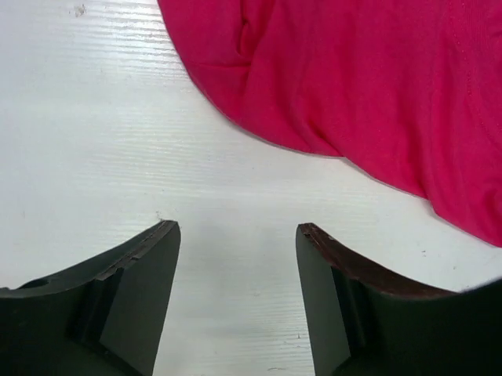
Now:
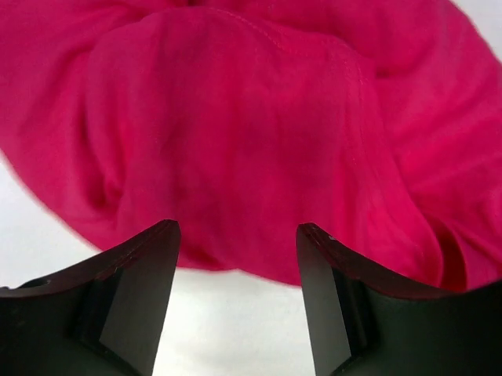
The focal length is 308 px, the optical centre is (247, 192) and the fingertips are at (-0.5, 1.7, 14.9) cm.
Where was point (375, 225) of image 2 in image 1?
[469, 113]
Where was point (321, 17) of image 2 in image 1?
out of view
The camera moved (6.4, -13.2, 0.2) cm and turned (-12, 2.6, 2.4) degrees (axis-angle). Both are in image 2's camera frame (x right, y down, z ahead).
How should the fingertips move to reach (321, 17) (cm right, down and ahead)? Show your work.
Match in image 1: out of view, so can't triangulate
Depth ≈ 17.6 cm
Right of the camera ≈ 4.2 cm
Down from the camera ≈ -10.2 cm
Offset = (right, down, depth) − fingertips = (4.2, -10.2, 17.6) − (-0.5, 1.7, 14.9) = (4.7, -11.9, 2.7) cm
Between the fingers? no
